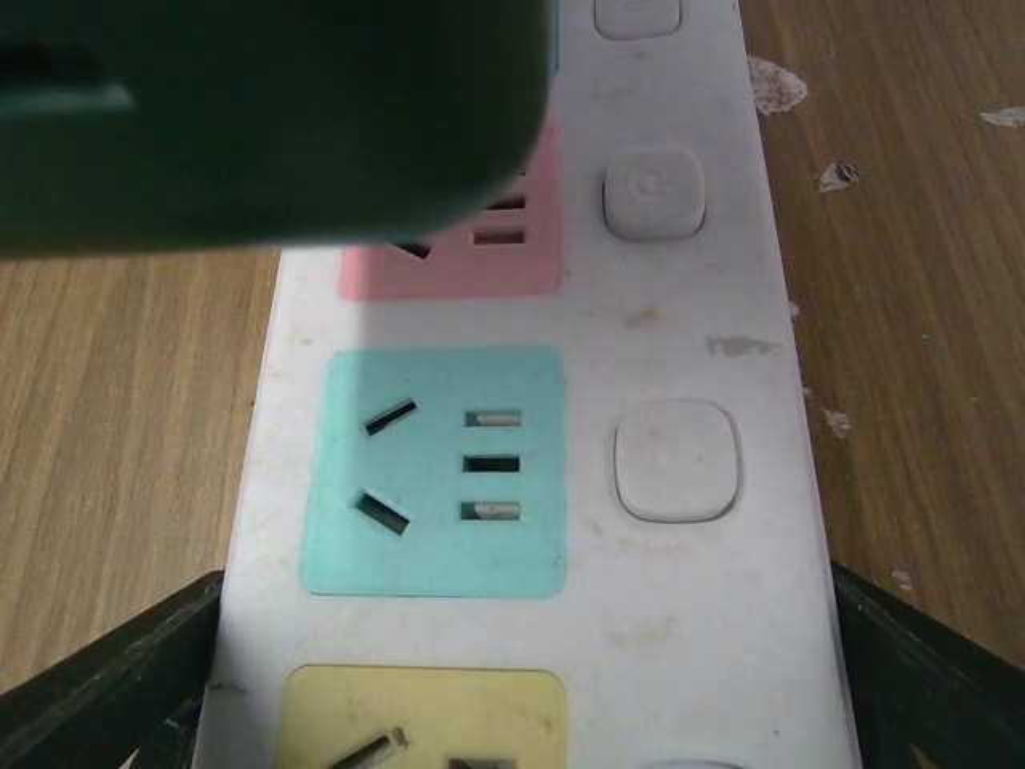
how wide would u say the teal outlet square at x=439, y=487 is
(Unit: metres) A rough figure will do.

0.03

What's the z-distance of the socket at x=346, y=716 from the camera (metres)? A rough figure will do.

0.07

